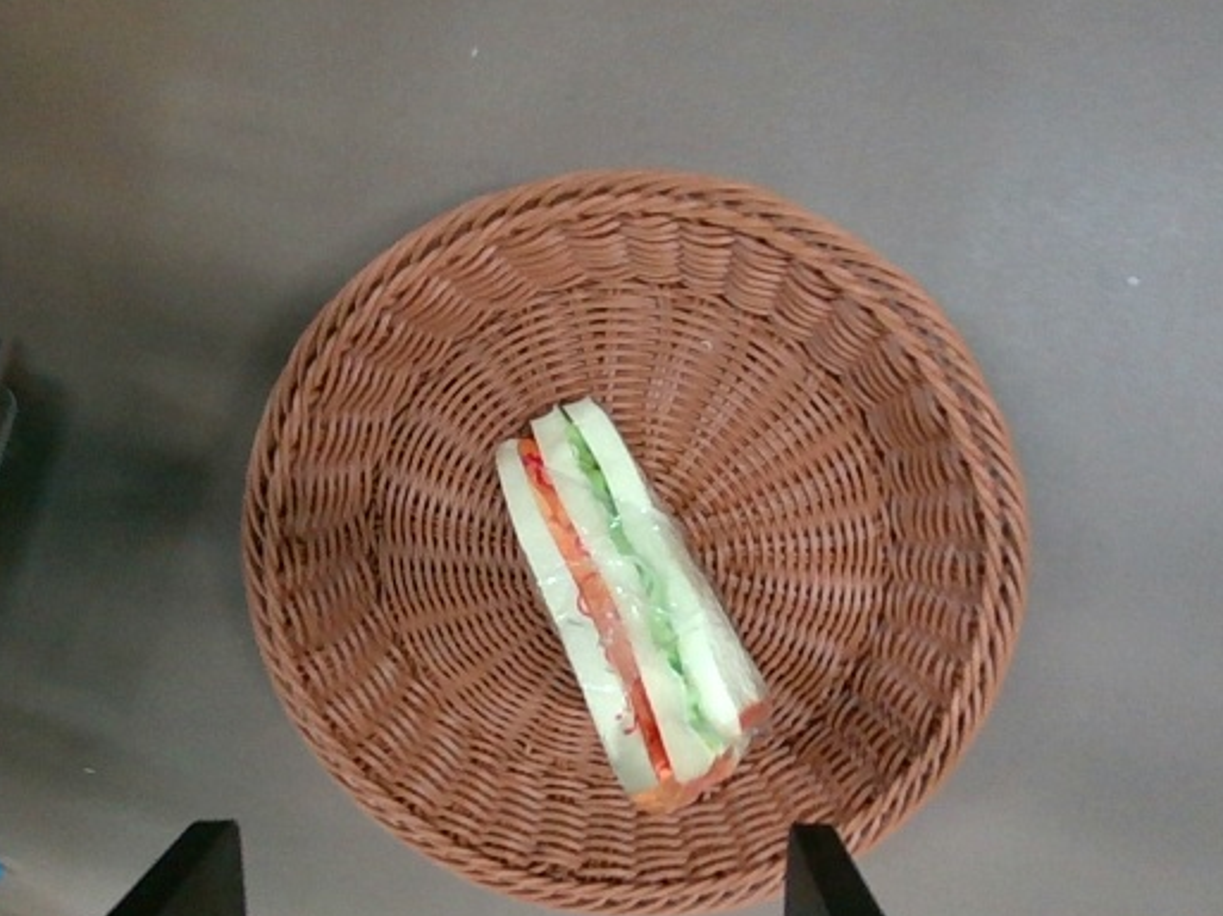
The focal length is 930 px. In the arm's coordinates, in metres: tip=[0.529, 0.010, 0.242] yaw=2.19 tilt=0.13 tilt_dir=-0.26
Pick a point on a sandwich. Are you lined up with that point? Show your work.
Sandwich: at (625, 607)
Spot straight below the gripper: (598, 580)
Offset right in the picture ≈ 0.010 m
Offset up in the picture ≈ -0.007 m
Picture right, in the arm's axes = (cos(yaw), sin(yaw)) = (cos(2.19), sin(2.19)) = (-0.580, 0.814)
Picture up, in the arm's axes = (-sin(yaw), cos(yaw)) = (-0.814, -0.580)
Move = offset right * picture right + offset up * picture up = 0.010 * (-0.580, 0.814) + (-0.007) * (-0.814, -0.580) = (0.000, 0.012) m
Goal = tip + move = (0.529, 0.010) + (0.000, 0.012) = (0.529, 0.022) m
Length of the move = sqrt(0.000^2 + 0.012^2) = 0.012 m
Lined up (within 0.02 m)? 0.012 < 0.02, so yes
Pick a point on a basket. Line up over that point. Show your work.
Basket: at (823, 480)
Spot straight below the gripper: (598, 580)
Offset right in the picture ≈ 0.084 m
Offset up in the picture ≈ 0.022 m
Picture right, in the arm's axes = (cos(yaw), sin(yaw)) = (cos(2.19), sin(2.19)) = (-0.580, 0.814)
Picture up, in the arm's axes = (-sin(yaw), cos(yaw)) = (-0.814, -0.580)
Move = offset right * picture right + offset up * picture up = 0.084 * (-0.580, 0.814) + 0.022 * (-0.814, -0.580) = (-0.067, 0.056) m
Goal = tip + move = (0.529, 0.010) + (-0.067, 0.056) = (0.462, 0.066) m
Length of the move = sqrt((-0.067)^2 + 0.056^2) = 0.087 m
Already lined up (within 0.02 m)? 0.087 >= 0.02, so no
